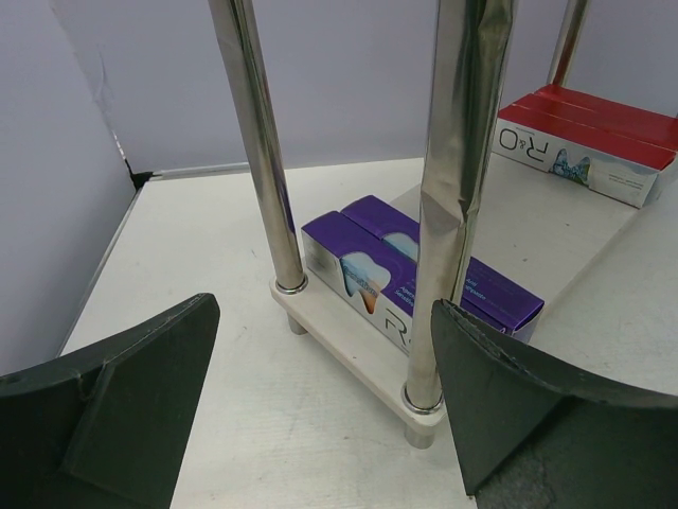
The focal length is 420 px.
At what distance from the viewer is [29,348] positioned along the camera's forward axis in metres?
0.431

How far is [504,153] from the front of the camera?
51.8cm

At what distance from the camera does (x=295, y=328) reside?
1.366 feet

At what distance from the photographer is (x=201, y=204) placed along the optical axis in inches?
23.82

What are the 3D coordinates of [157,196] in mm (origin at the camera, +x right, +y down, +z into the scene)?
(-272, -95, 630)

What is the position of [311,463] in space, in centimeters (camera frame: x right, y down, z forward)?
(-2.0, 16.4, 33.1)

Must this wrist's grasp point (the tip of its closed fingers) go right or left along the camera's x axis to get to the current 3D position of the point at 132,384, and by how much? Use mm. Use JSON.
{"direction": "left", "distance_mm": 38}

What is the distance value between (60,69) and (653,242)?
2.466 ft

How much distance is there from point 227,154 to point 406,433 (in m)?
0.512

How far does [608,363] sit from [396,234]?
228mm

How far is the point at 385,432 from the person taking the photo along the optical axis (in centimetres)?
34.6

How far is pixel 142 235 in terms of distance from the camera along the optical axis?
1.843ft

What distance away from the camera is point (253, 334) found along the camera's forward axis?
0.428m

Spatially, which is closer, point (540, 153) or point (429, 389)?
point (429, 389)

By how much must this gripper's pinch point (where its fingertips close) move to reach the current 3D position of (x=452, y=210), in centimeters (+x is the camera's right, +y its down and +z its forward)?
(5.3, -3.7, 2.3)

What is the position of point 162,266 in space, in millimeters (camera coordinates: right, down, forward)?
(-215, 9, 514)

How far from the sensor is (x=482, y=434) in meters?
0.101

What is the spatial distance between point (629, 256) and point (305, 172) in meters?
0.439

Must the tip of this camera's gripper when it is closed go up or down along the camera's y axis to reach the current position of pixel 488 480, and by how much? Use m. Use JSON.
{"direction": "down", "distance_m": 0.035}

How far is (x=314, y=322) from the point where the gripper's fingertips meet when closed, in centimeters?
20.8

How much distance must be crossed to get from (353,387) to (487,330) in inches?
11.15

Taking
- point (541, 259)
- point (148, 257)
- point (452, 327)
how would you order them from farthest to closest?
point (148, 257) → point (541, 259) → point (452, 327)

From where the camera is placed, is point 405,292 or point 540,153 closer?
point 405,292

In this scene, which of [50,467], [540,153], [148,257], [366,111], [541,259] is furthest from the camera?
[366,111]

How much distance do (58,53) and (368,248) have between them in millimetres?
483

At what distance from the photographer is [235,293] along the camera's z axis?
472mm
